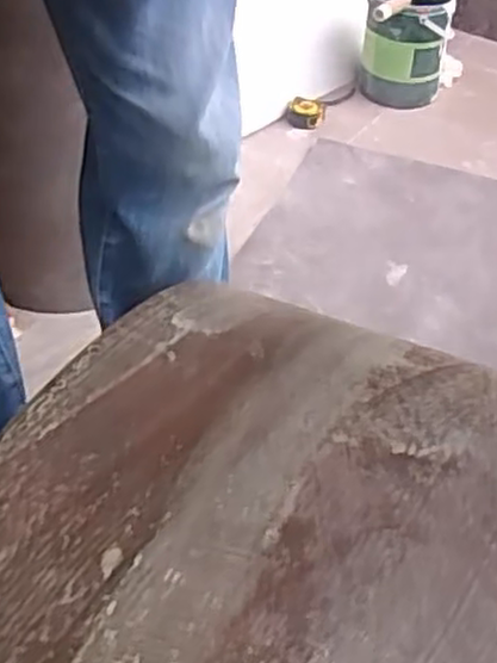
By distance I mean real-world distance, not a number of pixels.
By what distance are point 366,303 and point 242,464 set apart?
69.3 centimetres

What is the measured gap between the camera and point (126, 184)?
0.66m

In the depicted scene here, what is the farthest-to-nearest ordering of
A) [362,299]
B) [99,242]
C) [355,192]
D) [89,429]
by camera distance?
[355,192], [362,299], [99,242], [89,429]

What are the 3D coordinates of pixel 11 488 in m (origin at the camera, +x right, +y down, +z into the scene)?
(-0.137, 0.089, 0.517)

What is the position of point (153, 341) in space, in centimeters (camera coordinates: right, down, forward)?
(-6.6, 0.6, 60.0)

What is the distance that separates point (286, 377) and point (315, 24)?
48.62 inches

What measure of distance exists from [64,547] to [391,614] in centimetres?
18.2

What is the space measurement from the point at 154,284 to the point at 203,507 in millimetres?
257

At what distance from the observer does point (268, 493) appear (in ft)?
1.70

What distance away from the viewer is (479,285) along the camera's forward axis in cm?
118.4

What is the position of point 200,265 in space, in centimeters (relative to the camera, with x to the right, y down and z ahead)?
(-3.9, -5.6, 70.4)

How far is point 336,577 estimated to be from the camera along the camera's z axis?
48.6 cm

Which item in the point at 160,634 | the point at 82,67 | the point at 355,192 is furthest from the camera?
the point at 355,192

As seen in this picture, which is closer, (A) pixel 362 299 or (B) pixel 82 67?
(B) pixel 82 67

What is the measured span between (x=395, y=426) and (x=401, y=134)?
1098 millimetres

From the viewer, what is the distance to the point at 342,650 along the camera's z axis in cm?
46.3

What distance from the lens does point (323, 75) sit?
163.6 centimetres

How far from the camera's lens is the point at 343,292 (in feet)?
3.97

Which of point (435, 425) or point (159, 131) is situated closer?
point (435, 425)

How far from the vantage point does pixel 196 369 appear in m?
0.58

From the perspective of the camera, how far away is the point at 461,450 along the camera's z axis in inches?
21.38

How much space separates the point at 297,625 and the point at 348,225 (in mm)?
905

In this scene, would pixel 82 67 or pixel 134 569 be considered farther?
pixel 82 67
